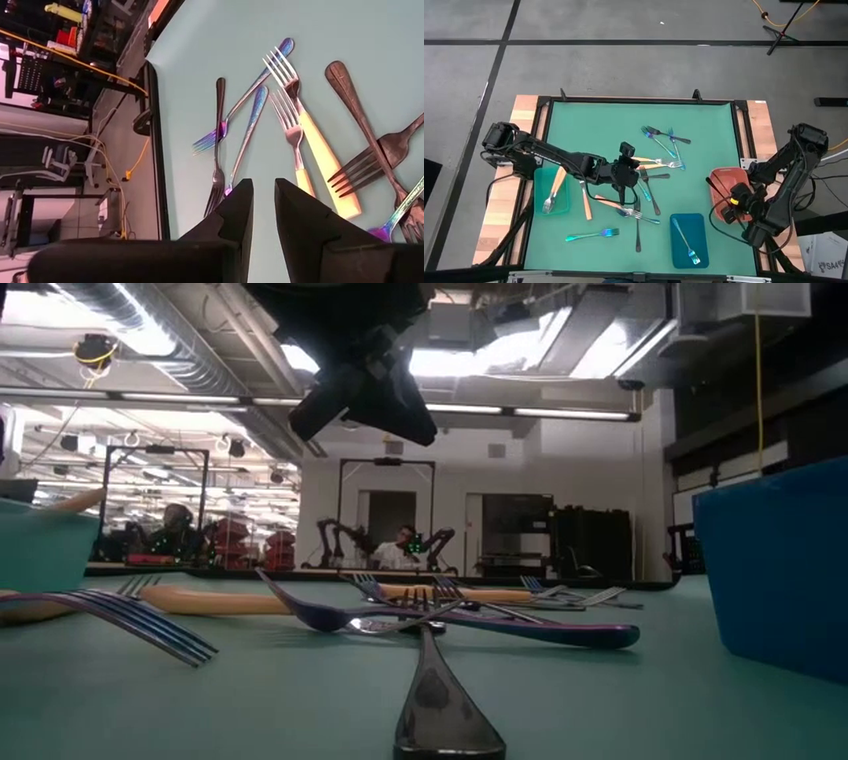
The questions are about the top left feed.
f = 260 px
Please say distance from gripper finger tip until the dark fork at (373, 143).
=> Approximately 14.5 cm.
